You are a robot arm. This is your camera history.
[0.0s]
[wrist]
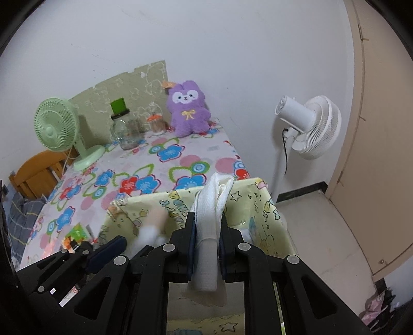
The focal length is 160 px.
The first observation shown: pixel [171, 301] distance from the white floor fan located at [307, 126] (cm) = 66
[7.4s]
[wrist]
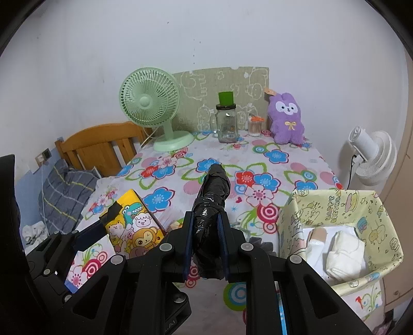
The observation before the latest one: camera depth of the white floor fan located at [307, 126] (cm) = 50
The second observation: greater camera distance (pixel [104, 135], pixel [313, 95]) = pixel [104, 135]
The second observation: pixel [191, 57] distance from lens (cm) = 51
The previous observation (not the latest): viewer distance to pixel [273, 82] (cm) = 56
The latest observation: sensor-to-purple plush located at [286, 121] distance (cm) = 49
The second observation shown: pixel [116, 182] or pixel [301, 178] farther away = pixel [116, 182]
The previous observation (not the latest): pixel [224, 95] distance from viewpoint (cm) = 59
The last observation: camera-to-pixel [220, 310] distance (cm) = 17
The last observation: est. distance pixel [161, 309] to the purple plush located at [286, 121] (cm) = 60
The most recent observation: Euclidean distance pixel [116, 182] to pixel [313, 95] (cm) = 85
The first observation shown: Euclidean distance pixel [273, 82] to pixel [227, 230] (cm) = 71
